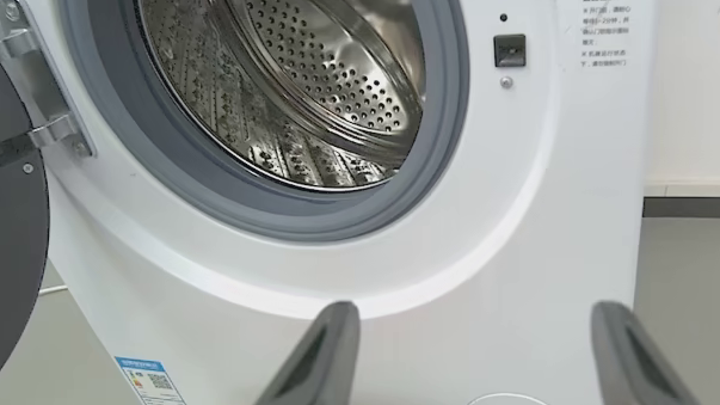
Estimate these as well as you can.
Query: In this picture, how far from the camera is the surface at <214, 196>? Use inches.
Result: roughly 23.0 inches
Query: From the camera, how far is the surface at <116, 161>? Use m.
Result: roughly 0.600 metres
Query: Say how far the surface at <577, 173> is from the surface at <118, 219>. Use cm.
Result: roughly 44.6 centimetres
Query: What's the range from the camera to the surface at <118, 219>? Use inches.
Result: roughly 24.8 inches
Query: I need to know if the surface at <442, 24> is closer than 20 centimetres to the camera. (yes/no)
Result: no
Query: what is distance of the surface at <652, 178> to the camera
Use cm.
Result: roughly 98.2 centimetres
